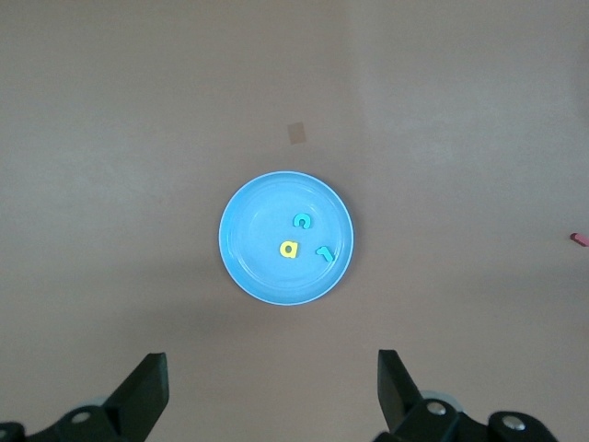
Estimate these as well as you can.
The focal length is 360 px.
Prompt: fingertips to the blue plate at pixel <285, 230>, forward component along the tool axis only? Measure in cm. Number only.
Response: 38.0

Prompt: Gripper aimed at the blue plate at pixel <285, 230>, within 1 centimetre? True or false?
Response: false

